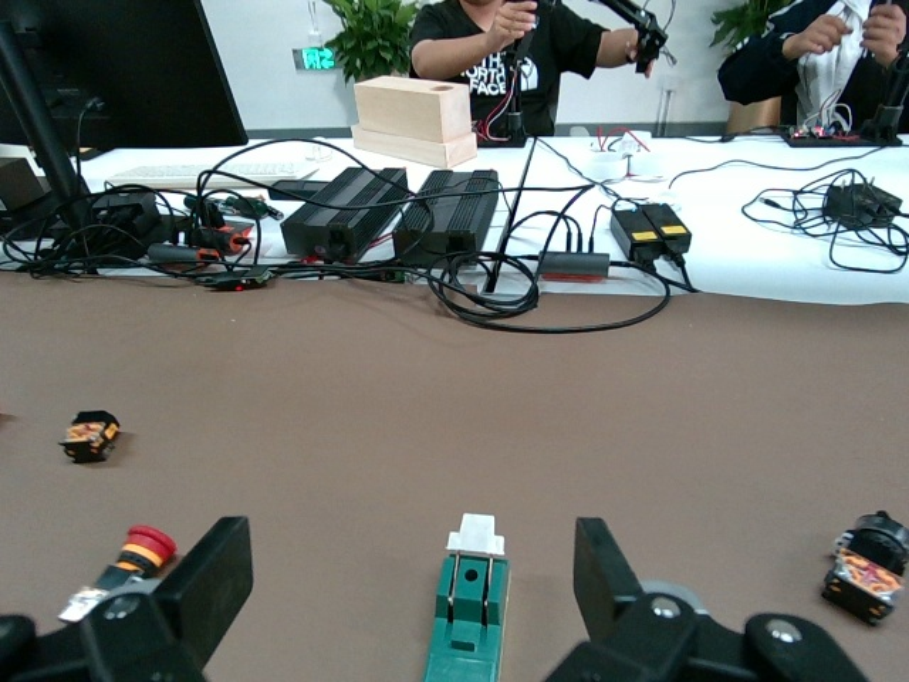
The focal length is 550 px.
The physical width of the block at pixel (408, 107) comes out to 12.0 cm.
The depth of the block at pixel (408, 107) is 115.3 cm.
